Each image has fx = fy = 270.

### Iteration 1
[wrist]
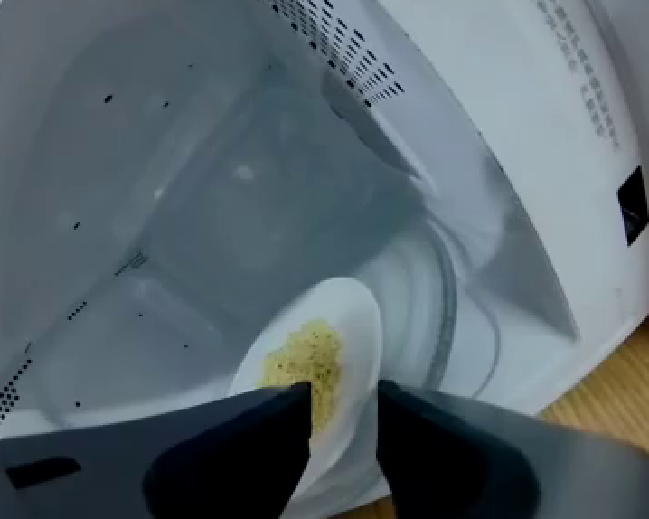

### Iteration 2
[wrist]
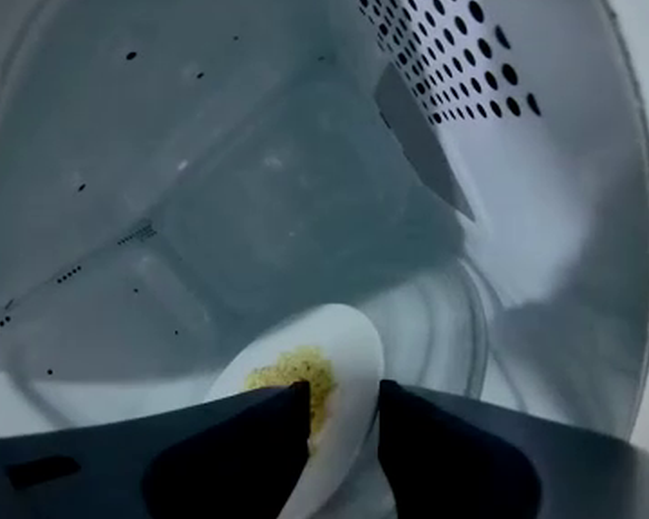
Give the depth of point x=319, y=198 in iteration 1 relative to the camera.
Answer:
Maybe 29.1 centimeters.
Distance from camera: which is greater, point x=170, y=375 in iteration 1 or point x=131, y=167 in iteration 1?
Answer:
Farther: point x=170, y=375 in iteration 1
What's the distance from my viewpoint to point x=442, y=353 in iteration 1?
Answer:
Depth: 11.3 centimeters.
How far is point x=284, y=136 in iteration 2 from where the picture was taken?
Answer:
Point x=284, y=136 in iteration 2 sits about 24.2 centimeters away.
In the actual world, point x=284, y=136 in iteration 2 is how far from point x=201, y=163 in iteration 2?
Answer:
Approximately 8.8 centimeters.
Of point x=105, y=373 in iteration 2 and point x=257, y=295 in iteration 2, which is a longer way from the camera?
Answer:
Point x=257, y=295 in iteration 2 is further.
